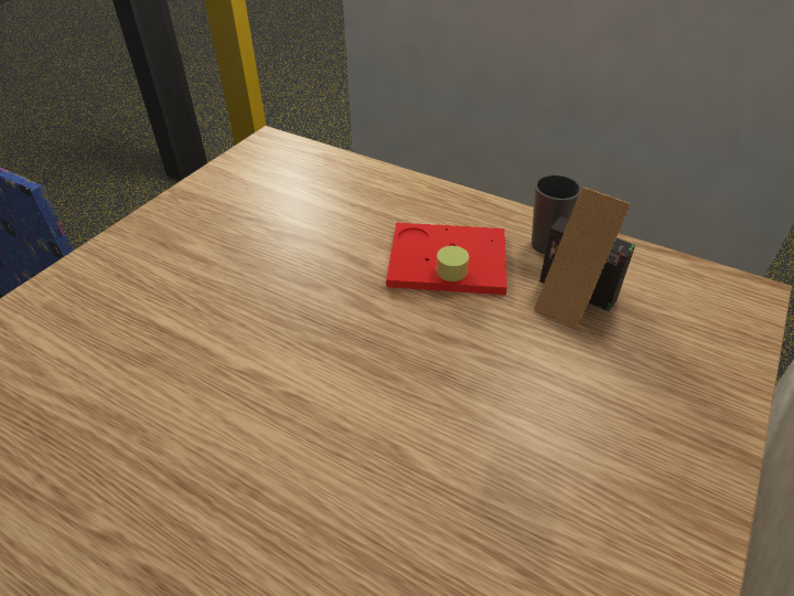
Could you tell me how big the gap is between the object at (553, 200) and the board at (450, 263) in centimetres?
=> about 4.1 cm
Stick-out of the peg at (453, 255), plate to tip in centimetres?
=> about 2.8 cm
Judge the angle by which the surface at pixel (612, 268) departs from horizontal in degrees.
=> about 90°
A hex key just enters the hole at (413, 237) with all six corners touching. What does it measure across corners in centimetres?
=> about 4.8 cm
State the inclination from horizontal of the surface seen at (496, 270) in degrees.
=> about 0°
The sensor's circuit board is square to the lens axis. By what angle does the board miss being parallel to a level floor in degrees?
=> about 47°
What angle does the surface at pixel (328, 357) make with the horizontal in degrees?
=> about 0°
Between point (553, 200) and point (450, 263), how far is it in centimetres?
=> about 16.8 cm
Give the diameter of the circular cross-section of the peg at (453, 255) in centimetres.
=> about 4.5 cm
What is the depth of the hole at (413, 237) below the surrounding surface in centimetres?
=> about 0.4 cm
